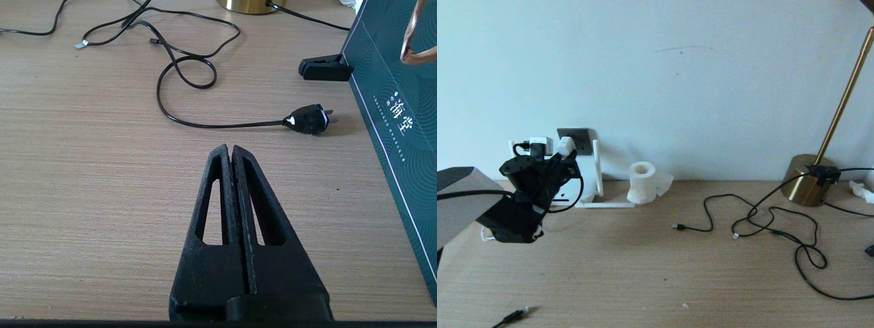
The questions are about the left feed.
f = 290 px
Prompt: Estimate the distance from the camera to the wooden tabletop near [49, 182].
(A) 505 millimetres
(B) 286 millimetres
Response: (B) 286 millimetres

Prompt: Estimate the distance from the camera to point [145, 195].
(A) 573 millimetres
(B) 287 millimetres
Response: (B) 287 millimetres

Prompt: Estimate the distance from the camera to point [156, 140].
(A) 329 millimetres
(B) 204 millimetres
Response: (A) 329 millimetres

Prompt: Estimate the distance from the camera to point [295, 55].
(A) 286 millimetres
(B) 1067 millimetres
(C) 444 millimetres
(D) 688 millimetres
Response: (C) 444 millimetres

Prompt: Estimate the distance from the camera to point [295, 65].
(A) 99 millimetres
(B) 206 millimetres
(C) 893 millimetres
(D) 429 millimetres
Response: (D) 429 millimetres

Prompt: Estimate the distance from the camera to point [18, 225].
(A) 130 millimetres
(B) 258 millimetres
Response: (B) 258 millimetres

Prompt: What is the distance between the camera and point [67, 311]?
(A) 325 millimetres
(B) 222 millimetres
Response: (B) 222 millimetres

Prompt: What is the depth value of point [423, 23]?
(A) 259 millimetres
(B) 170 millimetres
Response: (A) 259 millimetres

